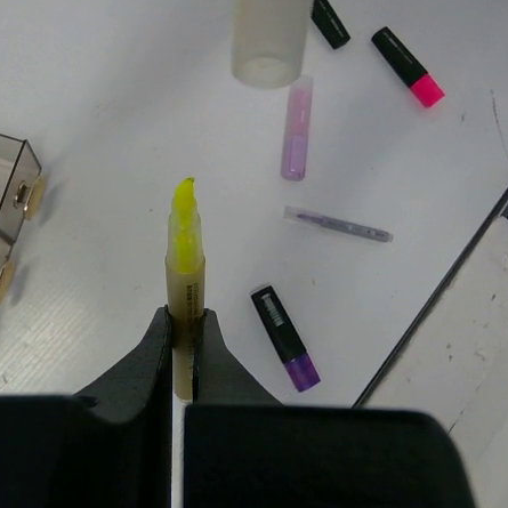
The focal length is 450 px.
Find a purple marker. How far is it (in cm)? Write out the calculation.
Position in the image: (289, 345)
Endpoints: (259, 290), (311, 387)
Apparent size = sqrt((311 - 259)^2 + (387 - 290)^2) = 110 px
Real size: about 10.5 cm
Distance = focal length * real size / apparent size = 450 * 10.5 / 110 = 43.0 cm
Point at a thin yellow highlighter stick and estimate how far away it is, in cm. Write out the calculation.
Position in the image: (184, 257)
Endpoints: (167, 289), (203, 289)
Apparent size = 203 - 167 = 36 px
Real size: about 1.0 cm
Distance = focal length * real size / apparent size = 450 * 1.0 / 36 = 12.5 cm
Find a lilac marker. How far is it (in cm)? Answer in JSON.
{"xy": [301, 90], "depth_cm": 48.3}
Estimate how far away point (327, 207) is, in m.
0.473
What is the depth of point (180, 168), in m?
0.453
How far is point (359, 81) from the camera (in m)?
0.501
